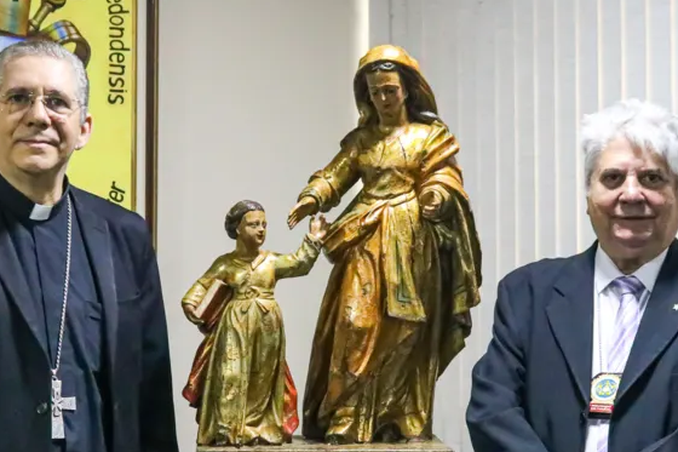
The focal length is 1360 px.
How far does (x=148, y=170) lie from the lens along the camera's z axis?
3989 millimetres

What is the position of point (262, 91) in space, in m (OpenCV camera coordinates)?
(-0.24, -0.42, 4.26)

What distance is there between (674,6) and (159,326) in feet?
6.08

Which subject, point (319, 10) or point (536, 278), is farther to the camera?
point (319, 10)

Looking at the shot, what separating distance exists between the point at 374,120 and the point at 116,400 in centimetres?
90

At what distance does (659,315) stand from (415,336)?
0.56 metres

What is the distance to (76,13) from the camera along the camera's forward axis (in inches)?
154

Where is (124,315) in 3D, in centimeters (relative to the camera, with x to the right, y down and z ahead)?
(-37, 15, 231)

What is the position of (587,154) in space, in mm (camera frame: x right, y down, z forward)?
(443, -127, 2432)

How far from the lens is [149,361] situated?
2.37m

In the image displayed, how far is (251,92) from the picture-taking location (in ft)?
13.9

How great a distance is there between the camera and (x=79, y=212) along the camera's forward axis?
91.3 inches

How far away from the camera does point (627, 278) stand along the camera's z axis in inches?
94.8

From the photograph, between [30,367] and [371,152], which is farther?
[371,152]

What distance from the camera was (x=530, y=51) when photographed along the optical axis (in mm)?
3930

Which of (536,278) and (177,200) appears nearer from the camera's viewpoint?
(536,278)

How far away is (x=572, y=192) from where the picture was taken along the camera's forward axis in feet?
12.5

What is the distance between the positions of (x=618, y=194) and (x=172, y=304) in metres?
1.99

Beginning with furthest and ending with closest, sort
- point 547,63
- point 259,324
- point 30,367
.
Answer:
point 547,63 > point 259,324 > point 30,367

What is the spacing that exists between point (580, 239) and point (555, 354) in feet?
4.79

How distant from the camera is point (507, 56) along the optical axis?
3990 mm

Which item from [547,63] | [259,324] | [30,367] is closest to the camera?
[30,367]

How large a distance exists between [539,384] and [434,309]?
416 millimetres
